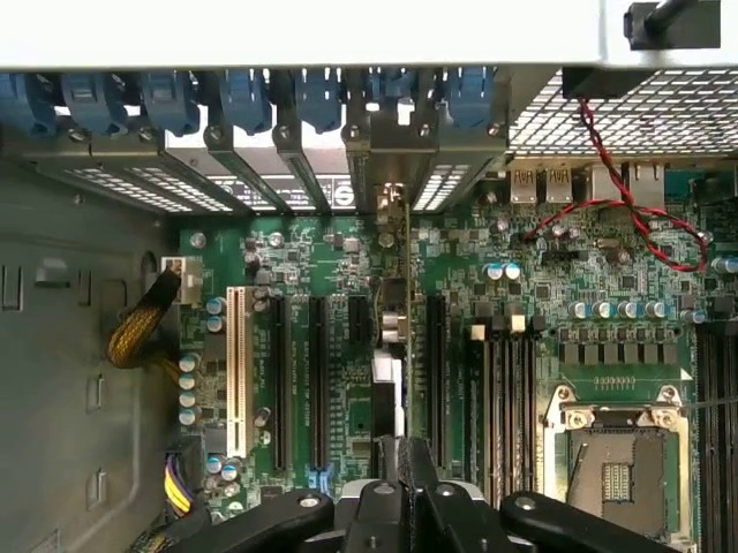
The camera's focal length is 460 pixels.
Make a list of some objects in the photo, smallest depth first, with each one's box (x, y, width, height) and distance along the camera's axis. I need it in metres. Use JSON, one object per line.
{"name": "blue plastic clip", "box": [446, 67, 49, 62], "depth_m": 0.117}
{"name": "blue plastic clip", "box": [294, 68, 47, 66], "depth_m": 0.118}
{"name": "blue plastic clip", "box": [141, 71, 58, 65], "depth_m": 0.119}
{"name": "blue plastic clip", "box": [61, 74, 67, 62], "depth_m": 0.119}
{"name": "blue plastic clip", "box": [219, 69, 53, 67], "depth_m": 0.119}
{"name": "blue plastic clip", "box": [0, 73, 57, 64], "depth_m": 0.120}
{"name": "blue plastic clip", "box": [370, 68, 46, 33], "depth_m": 0.126}
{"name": "black yellow cable bundle", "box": [107, 270, 74, 111], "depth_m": 0.175}
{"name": "black yellow cable bundle", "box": [164, 455, 30, 62], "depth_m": 0.202}
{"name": "blue plastic clip", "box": [318, 463, 15, 34], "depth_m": 0.237}
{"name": "green motherboard", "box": [179, 187, 557, 364], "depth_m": 0.240}

